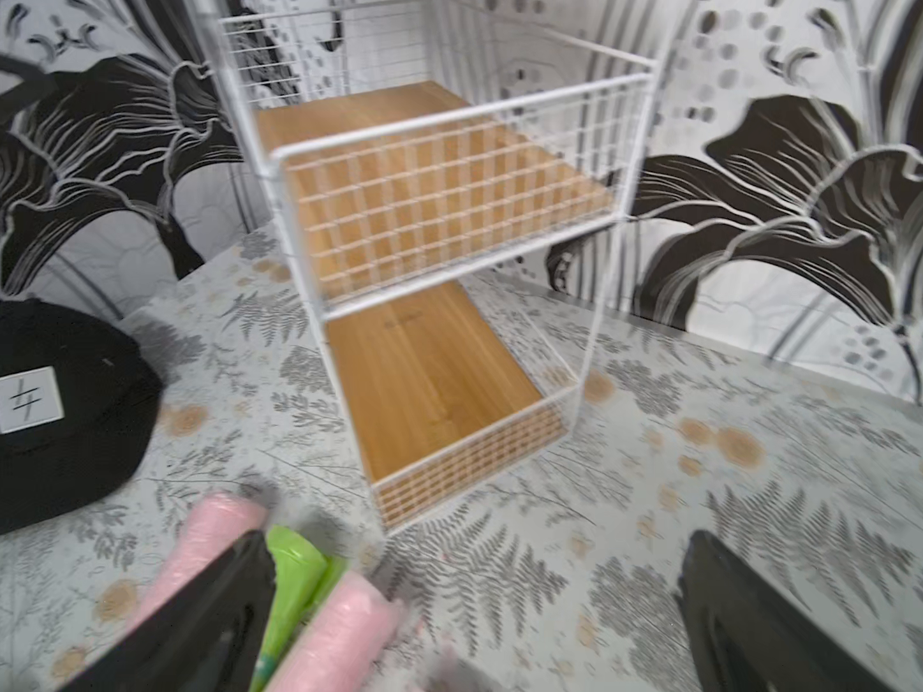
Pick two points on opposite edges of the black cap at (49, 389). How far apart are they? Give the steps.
Physical size: about 20.1 cm
Endpoints: (48, 518), (51, 304)
Size in pixels = sqrt((51 - 48)^2 + (518 - 304)^2) = 214 px
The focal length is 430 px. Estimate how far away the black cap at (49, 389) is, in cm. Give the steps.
Depth = focal length * physical size / size in pixels = 430 * 20.1 / 214 = 40.4 cm
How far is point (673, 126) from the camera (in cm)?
43.7
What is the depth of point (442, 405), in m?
0.447
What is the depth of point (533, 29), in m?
0.442
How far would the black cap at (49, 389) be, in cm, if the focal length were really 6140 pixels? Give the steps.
Depth = focal length * physical size / size in pixels = 6140 * 20.1 / 214 = 576.7 cm
